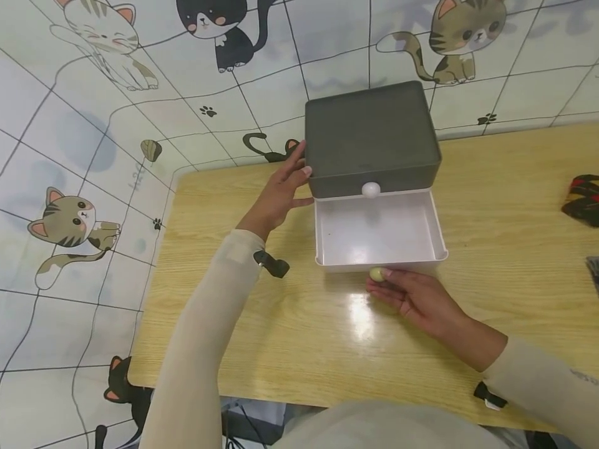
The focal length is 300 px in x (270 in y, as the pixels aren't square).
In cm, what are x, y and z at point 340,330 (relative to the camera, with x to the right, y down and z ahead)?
(7.4, 21.4, 54.8)

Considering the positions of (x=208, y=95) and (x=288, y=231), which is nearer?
(x=208, y=95)

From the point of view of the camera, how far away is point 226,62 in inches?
19.86

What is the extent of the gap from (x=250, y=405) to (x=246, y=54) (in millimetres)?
1238

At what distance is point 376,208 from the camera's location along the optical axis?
0.568 m

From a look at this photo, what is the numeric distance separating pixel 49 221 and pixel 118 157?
21.3 cm

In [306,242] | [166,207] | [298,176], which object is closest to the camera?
[298,176]

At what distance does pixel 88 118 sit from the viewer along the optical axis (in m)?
0.521

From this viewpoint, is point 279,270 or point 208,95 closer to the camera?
point 279,270

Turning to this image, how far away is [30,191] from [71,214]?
0.077 m

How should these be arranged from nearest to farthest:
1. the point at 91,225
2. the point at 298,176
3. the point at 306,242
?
the point at 298,176 < the point at 91,225 < the point at 306,242

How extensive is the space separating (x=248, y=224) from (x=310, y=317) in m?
0.249

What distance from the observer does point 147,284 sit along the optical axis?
0.664 m

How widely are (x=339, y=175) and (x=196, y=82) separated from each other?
326 mm

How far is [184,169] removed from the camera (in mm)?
808

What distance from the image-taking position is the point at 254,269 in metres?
0.442

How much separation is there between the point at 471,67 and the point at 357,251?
416 mm

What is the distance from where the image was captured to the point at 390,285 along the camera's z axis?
0.501 metres

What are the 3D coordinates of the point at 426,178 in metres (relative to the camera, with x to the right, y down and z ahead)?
(0.196, -0.079, 0.481)

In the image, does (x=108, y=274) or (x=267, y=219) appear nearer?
(x=267, y=219)

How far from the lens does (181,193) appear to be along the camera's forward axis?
0.798 m

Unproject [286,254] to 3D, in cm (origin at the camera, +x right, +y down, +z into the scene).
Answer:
(-2.8, 7.4, 65.0)

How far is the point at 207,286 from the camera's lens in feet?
1.317
